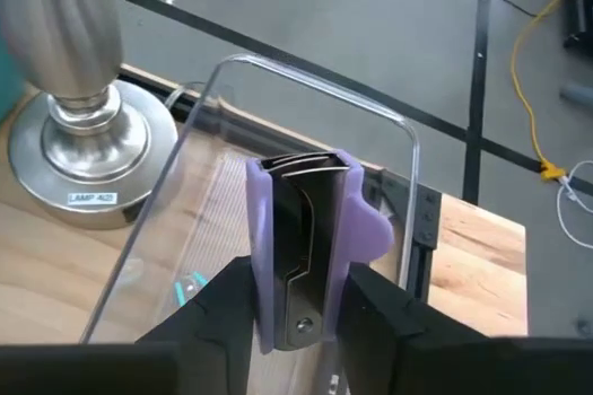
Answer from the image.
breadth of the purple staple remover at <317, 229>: 0.03m
